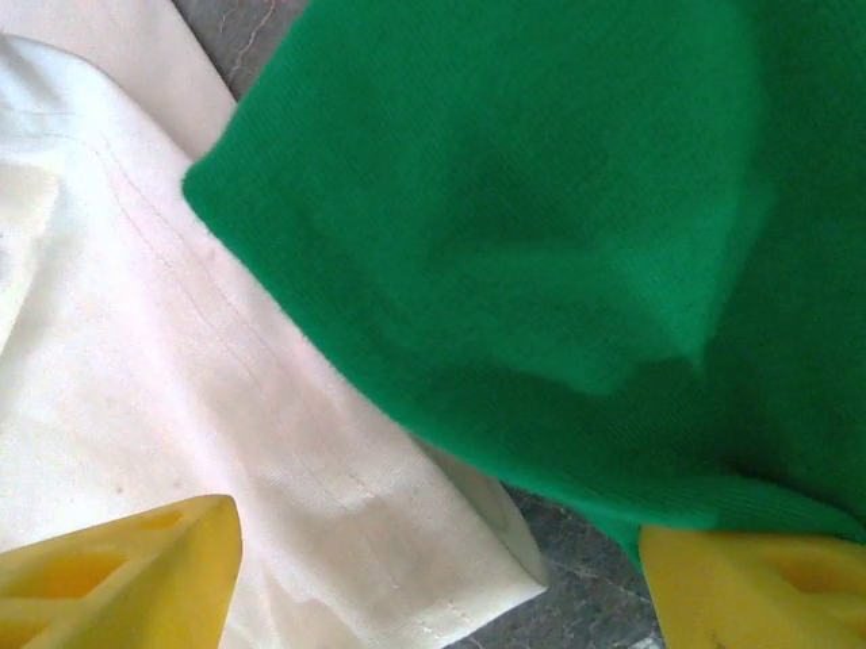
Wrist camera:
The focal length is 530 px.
To slip past the cream cloth at <160, 384> without contact, should the gripper travel along the left or right part of the frame?
right

To get the teal t-shirt at <617, 352> more centred, should the arm rotate the camera a bit right?
yes

The cream cloth at <160, 384> should sit in the middle of the final image. Adding canvas is not allowed, only trimming: which side, left or right?
right

